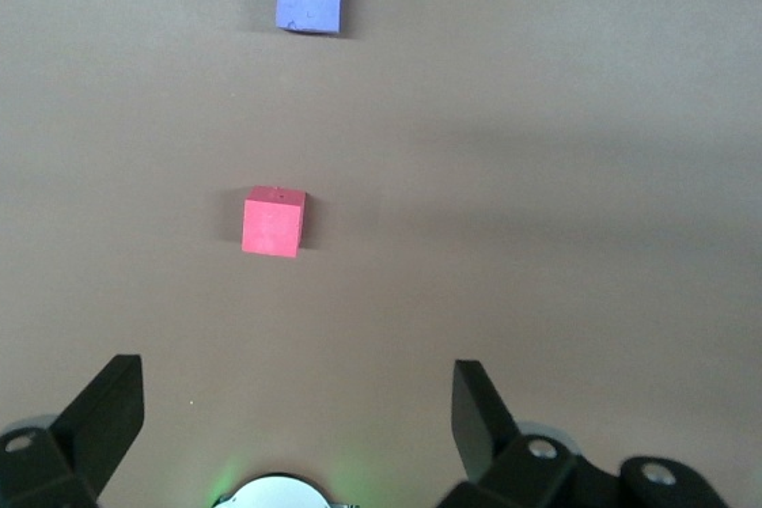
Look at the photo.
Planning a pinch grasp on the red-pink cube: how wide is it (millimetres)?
64
